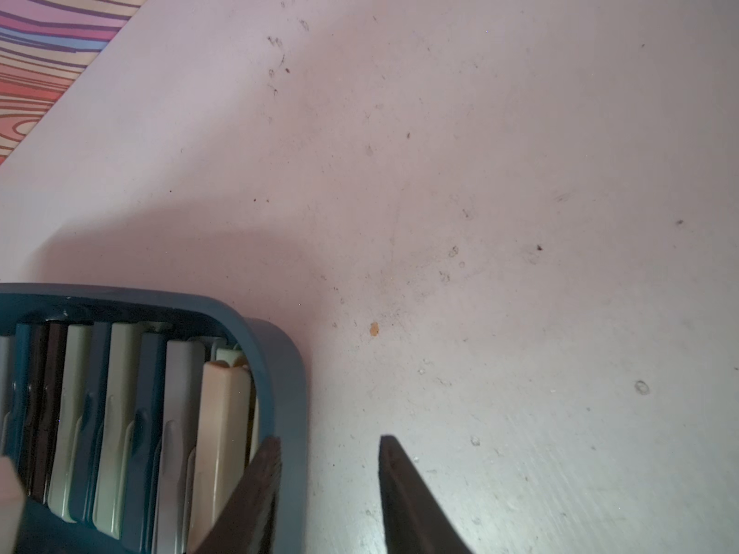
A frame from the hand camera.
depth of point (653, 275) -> 16.4 centimeters.
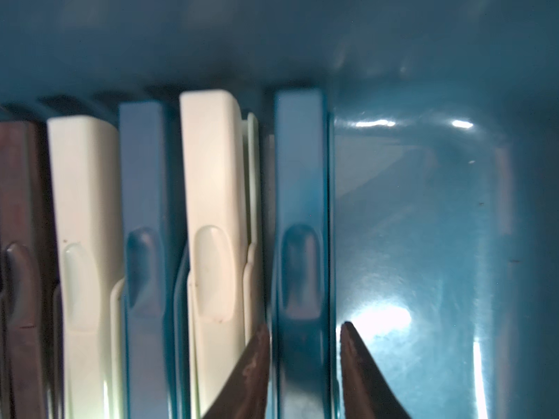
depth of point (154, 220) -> 10.1 centimeters.
